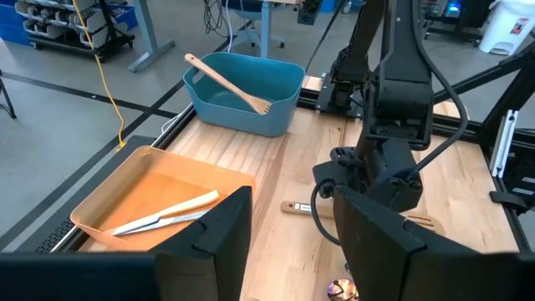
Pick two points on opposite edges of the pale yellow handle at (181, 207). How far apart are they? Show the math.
Physical span ≈ 11.0 cm
Opposite edges: (160, 216), (218, 194)
Span in pixels = √((218 − 160)² + (216 − 194)²) = 62 px
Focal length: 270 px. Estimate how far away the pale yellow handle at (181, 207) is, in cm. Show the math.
Distance = focal length × physical span ÷ span in pixels = 270 × 11.0 ÷ 62 = 47.9 cm
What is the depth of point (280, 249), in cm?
46.2
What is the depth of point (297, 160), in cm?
61.8
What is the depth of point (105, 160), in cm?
174.0
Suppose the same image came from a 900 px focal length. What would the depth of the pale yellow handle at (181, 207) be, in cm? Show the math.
Distance = focal length × physical span ÷ span in pixels = 900 × 11.0 ÷ 62 = 159.7 cm
